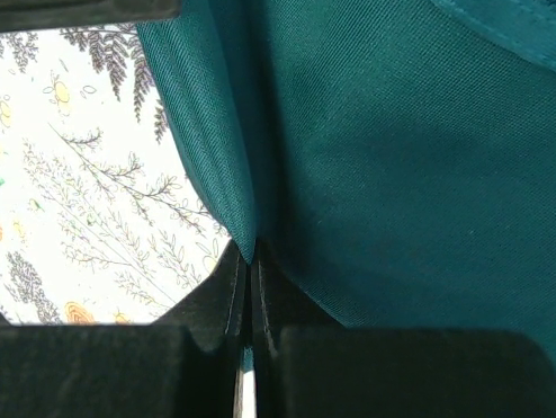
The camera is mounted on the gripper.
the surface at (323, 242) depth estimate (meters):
0.146
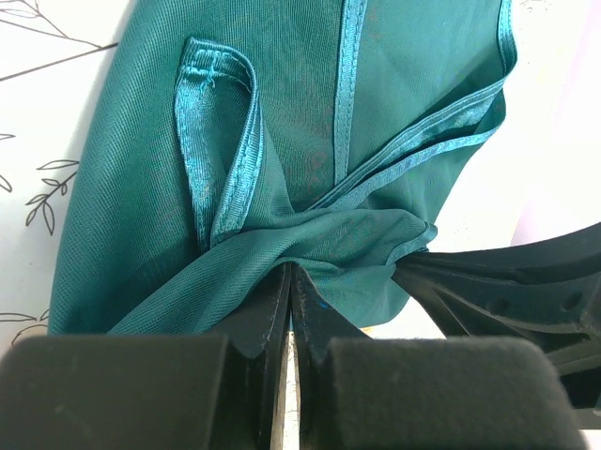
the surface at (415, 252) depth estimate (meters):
0.211
